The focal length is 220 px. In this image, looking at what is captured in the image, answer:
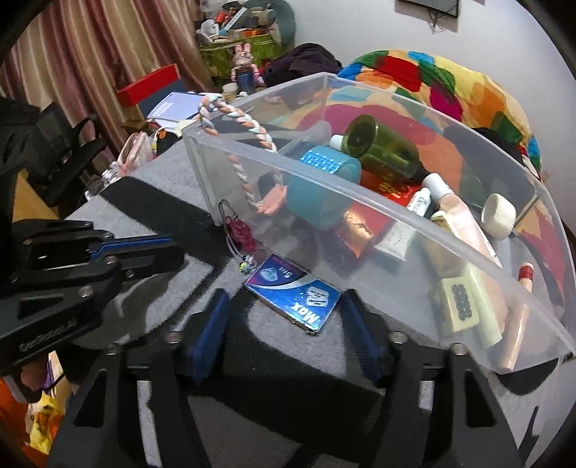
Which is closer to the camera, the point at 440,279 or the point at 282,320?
the point at 440,279

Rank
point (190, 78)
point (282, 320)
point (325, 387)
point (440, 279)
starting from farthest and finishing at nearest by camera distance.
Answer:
point (190, 78), point (282, 320), point (325, 387), point (440, 279)

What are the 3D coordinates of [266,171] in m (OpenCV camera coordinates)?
(-0.006, -0.026, 0.082)

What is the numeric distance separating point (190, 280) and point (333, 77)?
0.21 meters

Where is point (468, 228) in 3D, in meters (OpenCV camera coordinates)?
(0.147, -0.009, 0.130)

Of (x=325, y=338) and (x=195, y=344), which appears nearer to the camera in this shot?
(x=195, y=344)

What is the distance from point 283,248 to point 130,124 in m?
1.12

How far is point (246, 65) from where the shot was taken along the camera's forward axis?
81.6 cm

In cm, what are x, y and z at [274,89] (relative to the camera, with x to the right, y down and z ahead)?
(-0.6, -10.5, 13.1)

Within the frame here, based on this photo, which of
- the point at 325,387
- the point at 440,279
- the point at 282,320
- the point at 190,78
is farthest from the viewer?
the point at 190,78

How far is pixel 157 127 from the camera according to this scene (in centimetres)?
64.9

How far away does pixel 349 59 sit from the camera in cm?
118.8

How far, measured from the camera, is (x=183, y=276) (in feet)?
0.44

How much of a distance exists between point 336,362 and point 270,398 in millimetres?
39

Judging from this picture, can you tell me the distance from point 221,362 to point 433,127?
233 millimetres

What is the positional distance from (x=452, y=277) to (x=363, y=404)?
0.08m

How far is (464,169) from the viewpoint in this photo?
0.479 ft

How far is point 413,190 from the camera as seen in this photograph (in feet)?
0.54

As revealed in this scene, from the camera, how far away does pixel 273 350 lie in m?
0.11

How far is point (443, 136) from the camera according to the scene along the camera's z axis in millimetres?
142

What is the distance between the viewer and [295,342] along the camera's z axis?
0.358ft

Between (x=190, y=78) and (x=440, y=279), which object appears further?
(x=190, y=78)

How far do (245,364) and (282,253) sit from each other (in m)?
0.07
